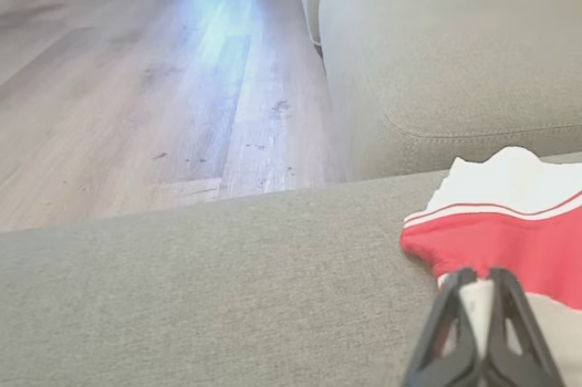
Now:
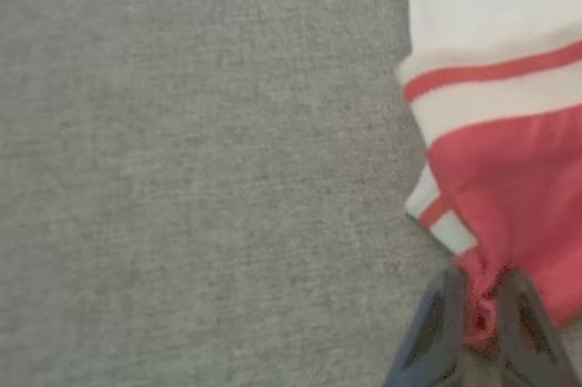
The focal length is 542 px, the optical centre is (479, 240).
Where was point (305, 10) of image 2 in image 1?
[387, 313]
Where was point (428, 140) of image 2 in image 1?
hidden
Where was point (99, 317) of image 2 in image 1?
out of view
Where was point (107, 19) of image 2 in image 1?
[290, 328]
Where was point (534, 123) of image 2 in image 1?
hidden
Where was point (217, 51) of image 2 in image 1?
[346, 340]
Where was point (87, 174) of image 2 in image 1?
out of view
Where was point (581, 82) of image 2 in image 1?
hidden
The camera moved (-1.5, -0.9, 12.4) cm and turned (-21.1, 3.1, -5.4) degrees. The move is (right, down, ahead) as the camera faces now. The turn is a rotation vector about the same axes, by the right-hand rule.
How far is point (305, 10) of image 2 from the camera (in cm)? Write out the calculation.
In image 1: (387, 313)
Lens distortion: small
With the camera's turn undone = (387, 313) rotated by (21.1, -3.1, 5.4) degrees = (357, 100)
Parallax in y = 100 − 10 = 90 px
Pixels from centre = 100 − 240 = -140 px
Depth = (focal length × move down − pixels from centre × move ahead) / parallax = (542 × (-0.9) − (-140) × 12.4) / 90 = (-487.8 − (-1736)) / 90 = 1248.2 / 90 = 13.9 cm
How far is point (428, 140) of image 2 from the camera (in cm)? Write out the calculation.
In image 1: hidden, so can't triangulate
Estimated depth ≈ 10.3 cm
